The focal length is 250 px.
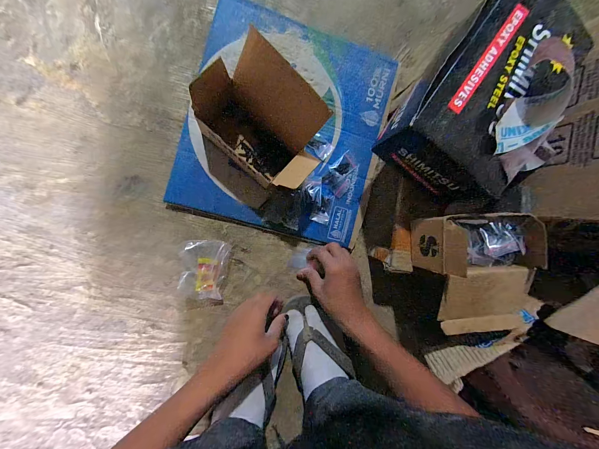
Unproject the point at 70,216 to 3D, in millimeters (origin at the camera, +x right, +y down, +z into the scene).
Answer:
(-341, -12, 377)

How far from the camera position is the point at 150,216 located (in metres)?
0.40

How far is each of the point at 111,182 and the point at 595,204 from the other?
2.085ft

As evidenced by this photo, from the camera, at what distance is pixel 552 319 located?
0.52m

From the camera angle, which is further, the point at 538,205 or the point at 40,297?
the point at 40,297

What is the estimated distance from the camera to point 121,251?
1.294ft

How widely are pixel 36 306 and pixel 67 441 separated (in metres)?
0.21

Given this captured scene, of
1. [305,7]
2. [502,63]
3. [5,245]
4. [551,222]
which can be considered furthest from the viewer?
[305,7]

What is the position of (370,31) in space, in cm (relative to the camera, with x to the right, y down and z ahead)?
(12.8, -34.9, 45.9)

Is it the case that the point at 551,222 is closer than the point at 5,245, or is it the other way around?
the point at 551,222

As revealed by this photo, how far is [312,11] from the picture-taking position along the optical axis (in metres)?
0.43

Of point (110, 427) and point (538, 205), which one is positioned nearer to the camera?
point (538, 205)

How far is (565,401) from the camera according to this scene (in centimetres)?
34.5

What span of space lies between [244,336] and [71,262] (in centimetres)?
28.7

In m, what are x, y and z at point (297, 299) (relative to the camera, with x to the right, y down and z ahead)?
(-0.004, 0.128, 0.432)

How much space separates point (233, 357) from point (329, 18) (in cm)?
55.7

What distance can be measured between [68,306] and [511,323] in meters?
0.64

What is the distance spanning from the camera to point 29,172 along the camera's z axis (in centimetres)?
36.7

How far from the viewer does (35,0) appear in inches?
14.39

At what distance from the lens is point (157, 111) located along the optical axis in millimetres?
398

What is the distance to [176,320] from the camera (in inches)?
16.16

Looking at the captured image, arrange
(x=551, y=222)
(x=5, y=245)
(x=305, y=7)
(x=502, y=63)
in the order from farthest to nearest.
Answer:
1. (x=305, y=7)
2. (x=5, y=245)
3. (x=551, y=222)
4. (x=502, y=63)

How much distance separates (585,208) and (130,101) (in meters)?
0.62
